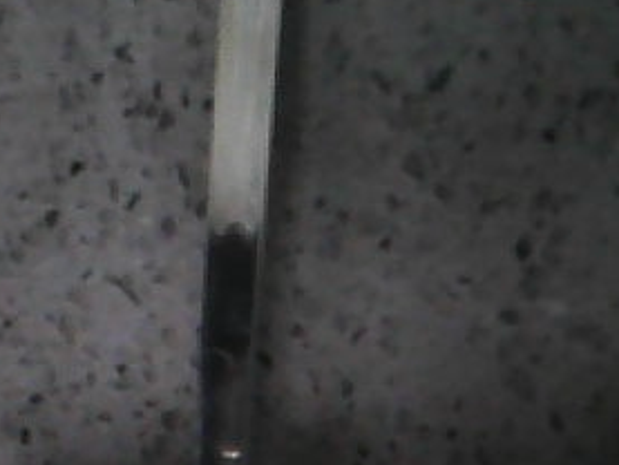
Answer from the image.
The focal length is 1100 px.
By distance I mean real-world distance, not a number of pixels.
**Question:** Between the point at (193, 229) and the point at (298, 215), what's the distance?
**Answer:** 13 millimeters

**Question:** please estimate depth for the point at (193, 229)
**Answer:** 139 millimeters

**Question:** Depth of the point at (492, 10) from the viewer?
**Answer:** 144 millimeters

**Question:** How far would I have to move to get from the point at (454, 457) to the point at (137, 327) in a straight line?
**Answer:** 42 millimeters

